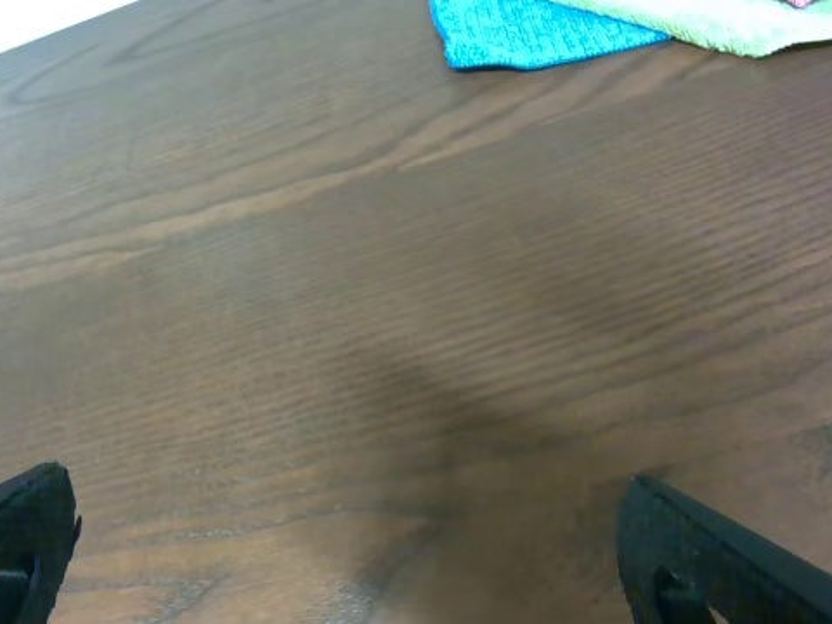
The lateral move that lines the hand up with the blue cloth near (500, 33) is 9 cm to the right.
In the tool frame, the up-or-down offset from the tool line to the blue cloth is 8 cm up.
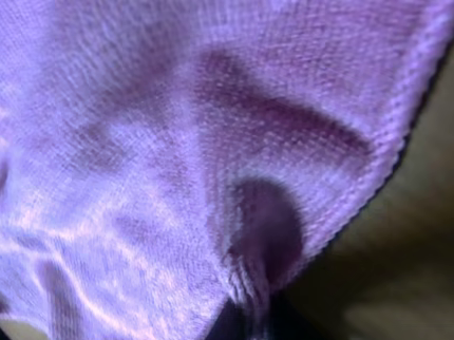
In the tool frame, the up-or-down offset from the tool line to the purple cloth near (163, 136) is 4 cm up.
